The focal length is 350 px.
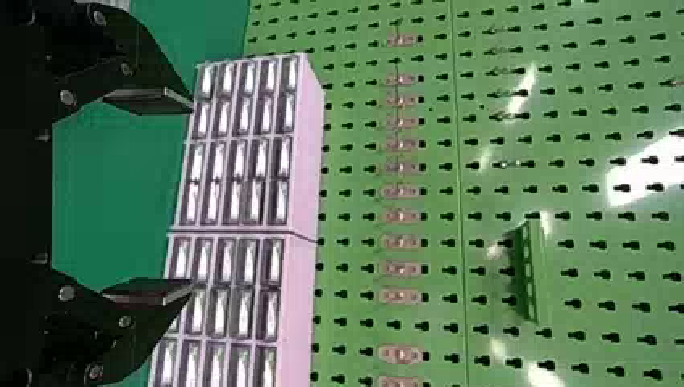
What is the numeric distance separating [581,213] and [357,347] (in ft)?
1.528

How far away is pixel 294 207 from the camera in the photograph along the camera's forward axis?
0.578 m

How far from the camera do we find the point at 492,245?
629 millimetres

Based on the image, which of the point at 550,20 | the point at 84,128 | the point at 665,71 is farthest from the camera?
the point at 550,20

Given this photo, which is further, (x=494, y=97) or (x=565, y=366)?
(x=494, y=97)

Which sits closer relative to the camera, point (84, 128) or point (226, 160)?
point (84, 128)

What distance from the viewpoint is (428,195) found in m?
0.675

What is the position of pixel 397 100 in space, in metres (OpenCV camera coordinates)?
(0.115, -0.204, 0.738)

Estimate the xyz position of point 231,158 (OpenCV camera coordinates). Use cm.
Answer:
(-19.7, -6.7, 61.2)

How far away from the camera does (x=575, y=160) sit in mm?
634

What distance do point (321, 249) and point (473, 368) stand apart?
34.1 centimetres

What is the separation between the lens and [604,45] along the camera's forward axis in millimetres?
676

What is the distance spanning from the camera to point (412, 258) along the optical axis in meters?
0.652

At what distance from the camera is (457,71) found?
72.6cm

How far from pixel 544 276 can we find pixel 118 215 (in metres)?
0.647

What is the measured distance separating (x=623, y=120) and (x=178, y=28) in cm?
83.5

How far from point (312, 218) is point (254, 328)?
0.745ft

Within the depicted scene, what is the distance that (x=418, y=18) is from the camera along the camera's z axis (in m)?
0.778

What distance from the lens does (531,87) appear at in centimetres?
68.4

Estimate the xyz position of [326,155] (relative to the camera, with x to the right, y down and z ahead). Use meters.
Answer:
(-0.036, -0.088, 0.742)

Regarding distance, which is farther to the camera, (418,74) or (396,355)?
(418,74)

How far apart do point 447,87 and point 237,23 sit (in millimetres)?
524

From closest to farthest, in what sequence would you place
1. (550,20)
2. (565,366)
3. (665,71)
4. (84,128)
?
(84,128) → (565,366) → (665,71) → (550,20)
